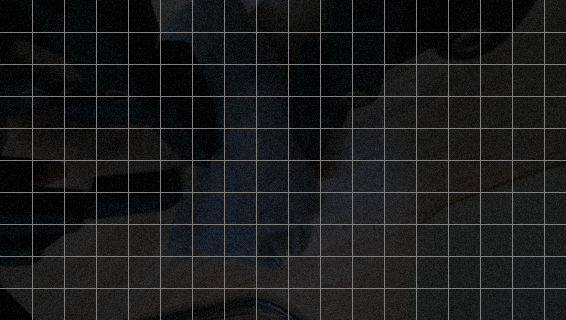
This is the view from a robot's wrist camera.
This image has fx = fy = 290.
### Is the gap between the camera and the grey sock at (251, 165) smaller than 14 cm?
yes

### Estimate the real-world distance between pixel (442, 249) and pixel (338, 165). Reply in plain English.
Around 4.7 cm.

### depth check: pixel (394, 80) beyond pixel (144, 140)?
no

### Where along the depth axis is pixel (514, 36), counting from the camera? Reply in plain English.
Pixel (514, 36) sits about 8.0 cm away.

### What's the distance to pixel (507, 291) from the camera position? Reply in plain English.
The depth is 6.1 cm.

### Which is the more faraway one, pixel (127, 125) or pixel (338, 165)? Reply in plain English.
The farther one is pixel (127, 125).

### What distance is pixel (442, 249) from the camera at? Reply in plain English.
About 8.7 cm from the camera.

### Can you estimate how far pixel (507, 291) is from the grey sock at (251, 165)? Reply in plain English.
Just about 6.6 cm.

